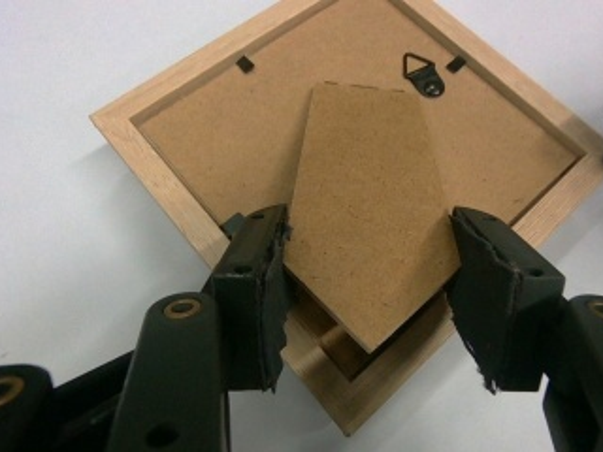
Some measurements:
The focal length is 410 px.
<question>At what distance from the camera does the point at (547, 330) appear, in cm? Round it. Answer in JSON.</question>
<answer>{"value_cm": 7}</answer>
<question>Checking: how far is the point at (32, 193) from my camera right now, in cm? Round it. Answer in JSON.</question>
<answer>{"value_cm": 16}</answer>
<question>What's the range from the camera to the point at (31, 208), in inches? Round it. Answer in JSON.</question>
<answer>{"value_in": 6}</answer>
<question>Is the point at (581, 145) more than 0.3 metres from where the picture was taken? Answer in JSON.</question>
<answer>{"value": false}</answer>
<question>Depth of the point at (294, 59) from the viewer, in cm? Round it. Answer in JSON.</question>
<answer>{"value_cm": 14}</answer>
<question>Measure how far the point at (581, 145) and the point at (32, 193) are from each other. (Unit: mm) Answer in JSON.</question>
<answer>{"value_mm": 193}</answer>
